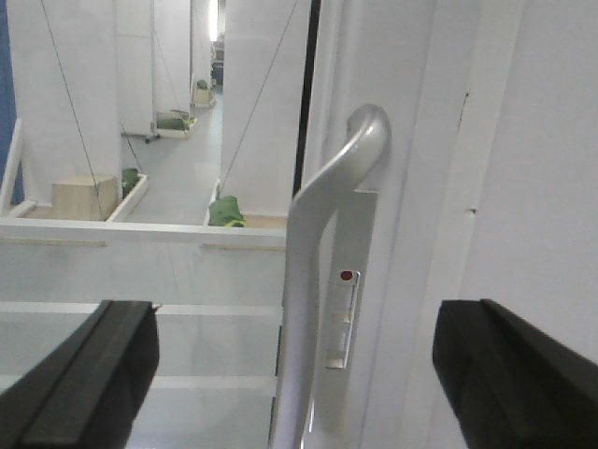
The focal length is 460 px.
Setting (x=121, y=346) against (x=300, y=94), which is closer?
(x=121, y=346)

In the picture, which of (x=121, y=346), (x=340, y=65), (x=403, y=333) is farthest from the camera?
(x=403, y=333)

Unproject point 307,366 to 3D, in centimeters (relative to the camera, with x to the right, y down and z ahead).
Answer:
(0.8, 11.1, 33.2)

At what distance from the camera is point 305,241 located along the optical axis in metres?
0.283

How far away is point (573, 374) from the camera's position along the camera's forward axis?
8.1cm

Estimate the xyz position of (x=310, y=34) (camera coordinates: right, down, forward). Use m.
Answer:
(0.010, -0.131, 0.346)

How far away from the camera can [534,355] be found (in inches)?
3.53

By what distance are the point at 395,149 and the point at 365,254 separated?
0.259 feet

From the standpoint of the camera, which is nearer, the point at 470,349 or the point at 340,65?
the point at 470,349

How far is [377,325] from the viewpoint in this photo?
37.3cm

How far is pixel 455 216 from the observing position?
13.76 inches

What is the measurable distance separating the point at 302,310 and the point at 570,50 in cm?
25.4

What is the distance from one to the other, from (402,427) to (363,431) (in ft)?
0.115

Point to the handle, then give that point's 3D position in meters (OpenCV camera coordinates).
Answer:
(301,271), at (0.003, 0.038, 0.291)

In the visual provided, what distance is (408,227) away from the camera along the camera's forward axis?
343mm

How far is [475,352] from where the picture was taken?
0.316 feet

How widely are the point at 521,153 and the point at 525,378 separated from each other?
29.2 centimetres

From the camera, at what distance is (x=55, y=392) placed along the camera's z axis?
3.17 inches
